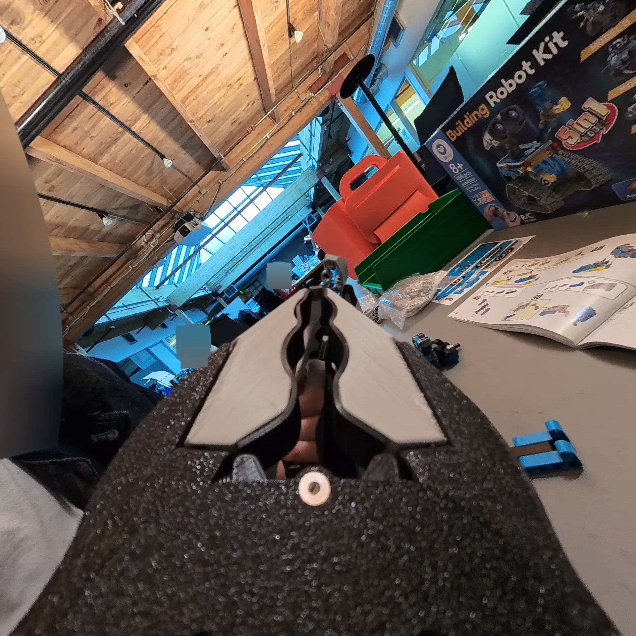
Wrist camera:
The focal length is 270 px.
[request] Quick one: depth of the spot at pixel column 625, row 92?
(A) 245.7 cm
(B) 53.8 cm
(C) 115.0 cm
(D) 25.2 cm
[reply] D
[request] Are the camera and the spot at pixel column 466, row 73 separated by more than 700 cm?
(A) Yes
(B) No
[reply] B
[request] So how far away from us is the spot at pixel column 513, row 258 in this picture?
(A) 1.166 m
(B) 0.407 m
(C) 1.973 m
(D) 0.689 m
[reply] B
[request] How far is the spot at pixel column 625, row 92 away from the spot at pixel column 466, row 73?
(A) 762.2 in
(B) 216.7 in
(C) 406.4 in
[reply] B
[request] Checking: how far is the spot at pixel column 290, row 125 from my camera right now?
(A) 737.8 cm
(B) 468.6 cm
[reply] B
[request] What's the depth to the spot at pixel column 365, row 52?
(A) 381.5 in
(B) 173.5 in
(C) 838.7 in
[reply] B
